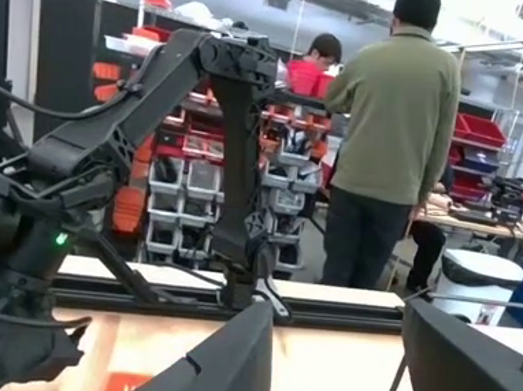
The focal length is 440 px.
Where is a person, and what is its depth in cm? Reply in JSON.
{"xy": [392, 145], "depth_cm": 162.4}
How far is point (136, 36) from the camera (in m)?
2.42
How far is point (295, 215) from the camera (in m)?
2.37
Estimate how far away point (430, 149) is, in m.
1.66
